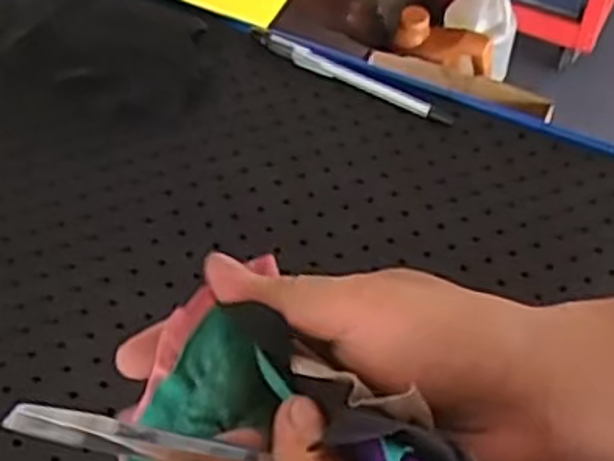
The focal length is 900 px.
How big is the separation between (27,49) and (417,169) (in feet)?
0.834

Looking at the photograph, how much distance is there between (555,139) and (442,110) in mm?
74

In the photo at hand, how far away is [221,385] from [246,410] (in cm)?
1.2

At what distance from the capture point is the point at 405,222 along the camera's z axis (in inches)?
20.65

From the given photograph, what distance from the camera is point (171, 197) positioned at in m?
0.537

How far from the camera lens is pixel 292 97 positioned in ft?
1.944

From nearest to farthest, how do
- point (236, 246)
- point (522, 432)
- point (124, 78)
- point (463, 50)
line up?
point (522, 432)
point (236, 246)
point (124, 78)
point (463, 50)

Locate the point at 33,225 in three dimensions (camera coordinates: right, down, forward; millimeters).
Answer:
(-157, -2, 532)

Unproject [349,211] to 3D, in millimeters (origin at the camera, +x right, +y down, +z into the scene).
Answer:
(25, -10, 528)

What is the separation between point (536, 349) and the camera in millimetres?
294

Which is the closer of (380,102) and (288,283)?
(288,283)

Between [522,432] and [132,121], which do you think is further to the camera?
[132,121]

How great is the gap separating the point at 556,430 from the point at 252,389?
0.105 metres

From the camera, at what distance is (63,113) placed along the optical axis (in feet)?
1.882

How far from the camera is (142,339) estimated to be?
0.995ft

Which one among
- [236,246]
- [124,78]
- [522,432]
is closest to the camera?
[522,432]

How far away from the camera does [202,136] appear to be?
0.566m

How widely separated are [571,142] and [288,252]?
0.197 m

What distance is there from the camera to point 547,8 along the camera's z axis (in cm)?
195.6

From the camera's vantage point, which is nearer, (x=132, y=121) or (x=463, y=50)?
(x=132, y=121)

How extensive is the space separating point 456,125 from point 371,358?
31.2cm

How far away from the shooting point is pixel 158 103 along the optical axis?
576 mm

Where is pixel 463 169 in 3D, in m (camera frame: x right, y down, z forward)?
(0.097, -0.037, 0.554)
